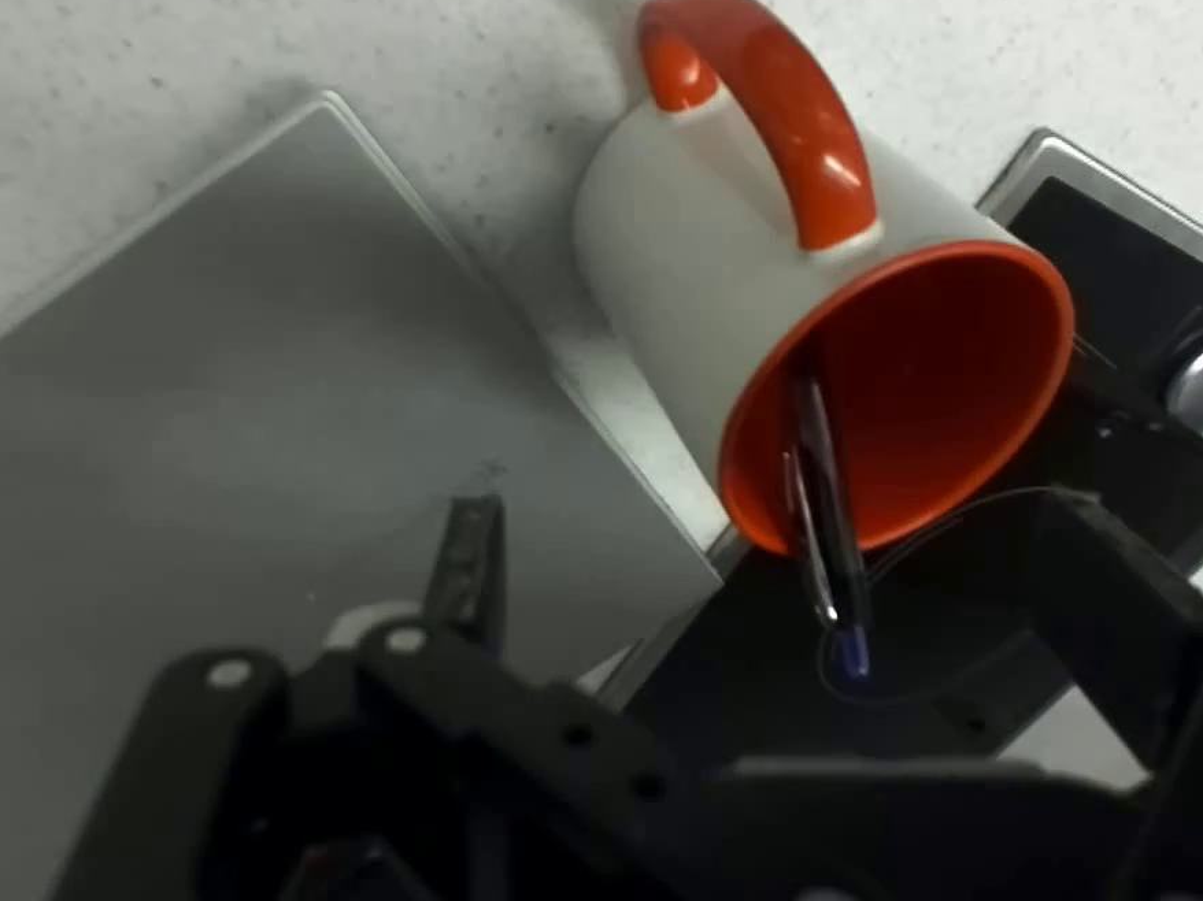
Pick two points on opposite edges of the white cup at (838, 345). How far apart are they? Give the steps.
Real size ≈ 12.4 cm
Opposite edges: (607, 138), (987, 478)
Apparent size = √((987 − 607)² + (478 − 138)²) = 510 px
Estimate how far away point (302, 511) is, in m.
0.282
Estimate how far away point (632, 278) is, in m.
0.236
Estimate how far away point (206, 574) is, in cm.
28.4
